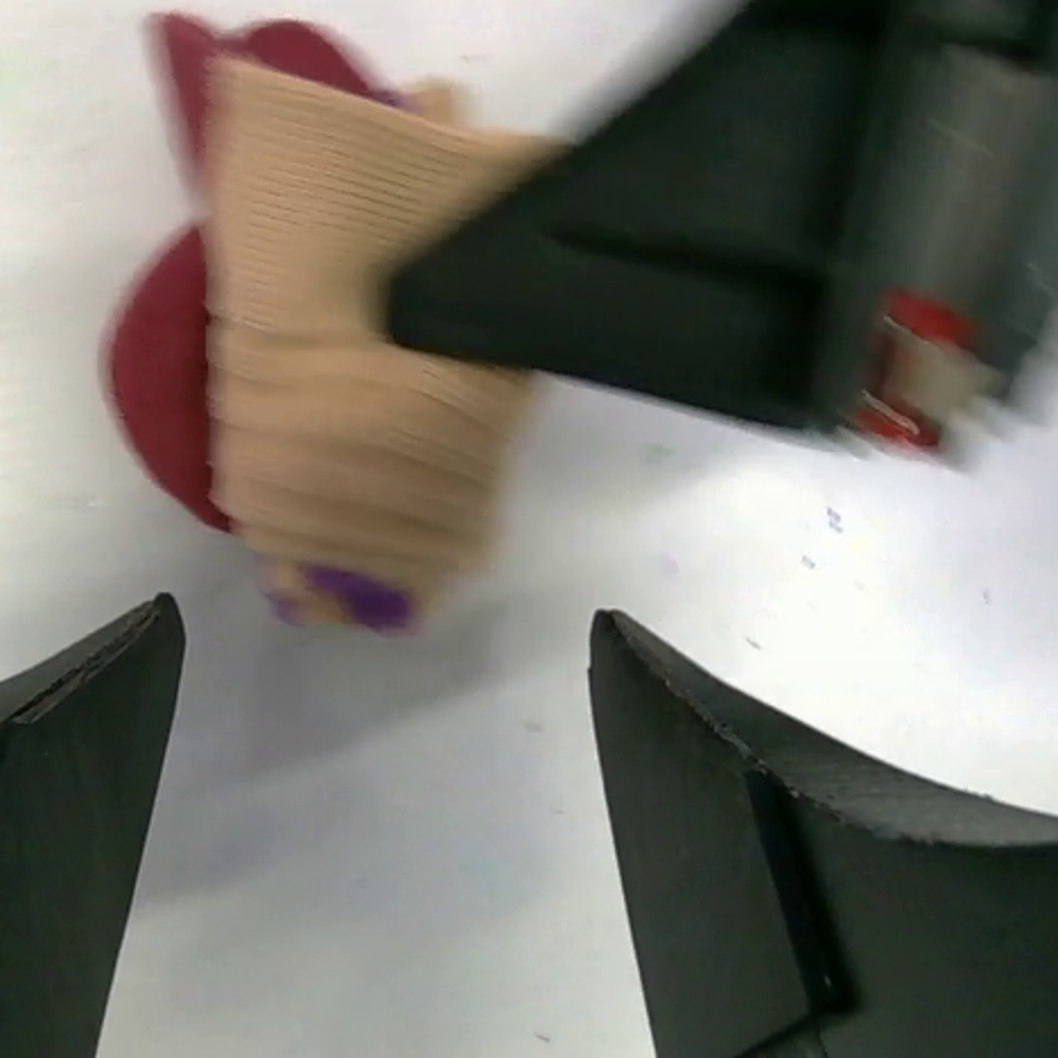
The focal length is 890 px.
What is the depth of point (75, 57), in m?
0.183
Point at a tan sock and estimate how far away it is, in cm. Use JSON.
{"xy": [360, 448], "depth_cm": 16.1}
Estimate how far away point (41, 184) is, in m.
0.181
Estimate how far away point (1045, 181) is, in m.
0.103
